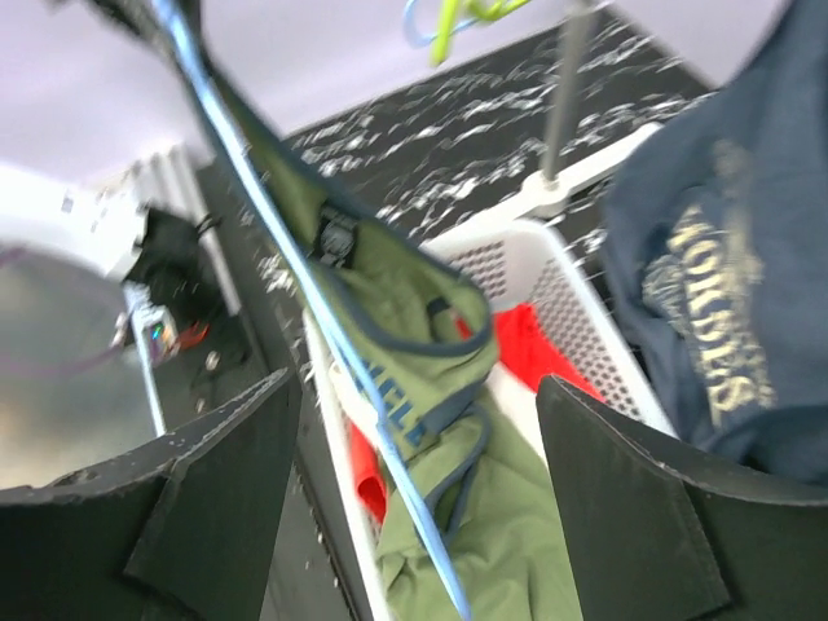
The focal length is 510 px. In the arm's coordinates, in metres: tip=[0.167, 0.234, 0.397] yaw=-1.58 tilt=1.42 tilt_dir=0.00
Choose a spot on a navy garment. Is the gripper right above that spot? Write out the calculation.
Navy garment: pixel (717, 210)
Spot straight below the gripper: (448, 522)
Offset right in the picture ≈ 0.262 m
Offset up in the picture ≈ 0.266 m
Picture right, in the arm's axes = (cos(yaw), sin(yaw)) = (cos(-1.58), sin(-1.58)) = (-0.009, -1.000)
Picture up, in the arm's axes = (-sin(yaw), cos(yaw)) = (1.000, -0.009)
Move = offset right * picture right + offset up * picture up = 0.262 * (-0.009, -1.000) + 0.266 * (1.000, -0.009) = (0.264, -0.264) m
Target = tip + move = (0.167, 0.234) + (0.264, -0.264) = (0.431, -0.030) m
Length of the move = sqrt(0.264^2 + (-0.264)^2) = 0.373 m
Lined up (within 0.02 m)? 0.373 >= 0.02, so no
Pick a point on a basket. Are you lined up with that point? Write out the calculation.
Basket: pixel (519, 261)
Spot straight below the gripper: (448, 522)
Offset right in the picture ≈ 0.084 m
Offset up in the picture ≈ 0.271 m
Picture right, in the arm's axes = (cos(yaw), sin(yaw)) = (cos(-1.58), sin(-1.58)) = (-0.009, -1.000)
Picture up, in the arm's axes = (-sin(yaw), cos(yaw)) = (1.000, -0.009)
Move = offset right * picture right + offset up * picture up = 0.084 * (-0.009, -1.000) + 0.271 * (1.000, -0.009) = (0.270, -0.086) m
Target = tip + move = (0.167, 0.234) + (0.270, -0.086) = (0.437, 0.148) m
Length of the move = sqrt(0.270^2 + (-0.086)^2) = 0.283 m
Lined up (within 0.02 m)? 0.283 >= 0.02, so no
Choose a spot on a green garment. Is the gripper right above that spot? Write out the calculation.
Green garment: pixel (507, 549)
Spot straight below the gripper: (448, 522)
Offset right in the picture ≈ 0.041 m
Offset up in the picture ≈ -0.017 m
Picture right, in the arm's axes = (cos(yaw), sin(yaw)) = (cos(-1.58), sin(-1.58)) = (-0.009, -1.000)
Picture up, in the arm's axes = (-sin(yaw), cos(yaw)) = (1.000, -0.009)
Move = offset right * picture right + offset up * picture up = 0.041 * (-0.009, -1.000) + (-0.017) * (1.000, -0.009) = (-0.017, -0.041) m
Target = tip + move = (0.167, 0.234) + (-0.017, -0.041) = (0.150, 0.193) m
Length of the move = sqrt((-0.017)^2 + (-0.041)^2) = 0.044 m
Lined up (within 0.02 m)? 0.044 >= 0.02, so no
